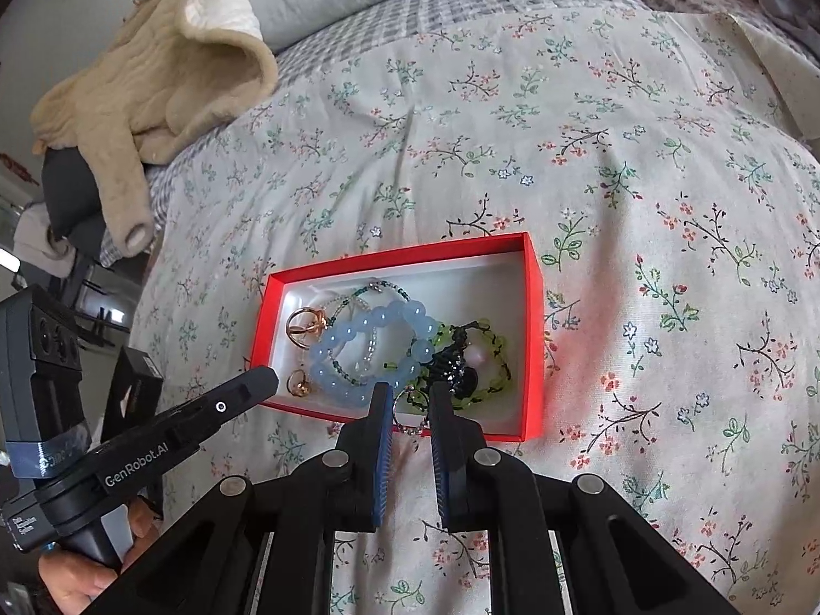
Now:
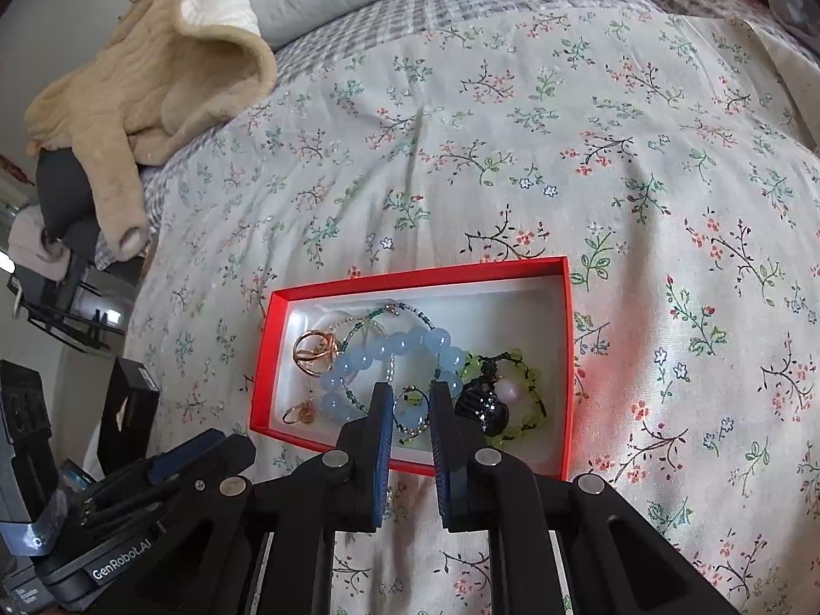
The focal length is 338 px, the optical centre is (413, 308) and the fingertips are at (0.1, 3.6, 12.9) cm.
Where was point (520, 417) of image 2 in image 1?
[487, 380]
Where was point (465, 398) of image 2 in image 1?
[436, 361]
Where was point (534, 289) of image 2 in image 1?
[501, 264]
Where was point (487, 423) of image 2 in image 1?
[456, 386]
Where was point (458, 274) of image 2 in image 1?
[433, 252]
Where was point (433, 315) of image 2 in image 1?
[411, 290]
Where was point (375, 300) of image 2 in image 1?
[361, 279]
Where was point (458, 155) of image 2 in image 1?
[443, 150]
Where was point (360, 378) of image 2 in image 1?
[346, 349]
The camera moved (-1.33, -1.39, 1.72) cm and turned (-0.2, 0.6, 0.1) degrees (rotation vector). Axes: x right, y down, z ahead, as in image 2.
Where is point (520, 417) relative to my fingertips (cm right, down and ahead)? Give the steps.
Same point in image 1: (487, 380)
Lens distortion: too large to triangulate
Depth by eye ≈ 13.6 cm
Right of the camera ≈ 4.6 cm
Down from the camera ≈ 4.7 cm
From the fingertips = (right, down, depth) - fingertips = (4.6, 4.7, 13.6) - (0.1, 3.6, 12.9) = (4.5, 1.1, 0.7) cm
Between the fingers? maybe
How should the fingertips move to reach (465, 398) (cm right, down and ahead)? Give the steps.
Same point in image 1: (436, 361)
Lens distortion: small
With the camera's turn undone = (436, 361) rotated by (0.2, -0.6, -0.1) degrees = (433, 360)
Shift in y = 360 - 398 = -38 px
Pixels from centre = 360 - 308 = 52 px
Depth = (focal length · move down - pixels from centre · move ahead) / shift = (338 · (-1.39) - 52 · 1.72) / (-38) = (-469.82 - 89.44) / (-38) = -559.26 / (-38) = 14.7 cm
Right of the camera = (x - centre x) · depth / focal length = (465 - 413) · 14.7 / 338 = 2.3 cm
Down from the camera = (y - centre y) · depth / focal length = (398 - 308) · 14.7 / 338 = 3.9 cm
From the fingertips = (right, down, depth) - fingertips = (2.3, 3.9, 14.7) - (0.1, 3.6, 12.9) = (2.2, 0.3, 1.8) cm
Between the fingers? no
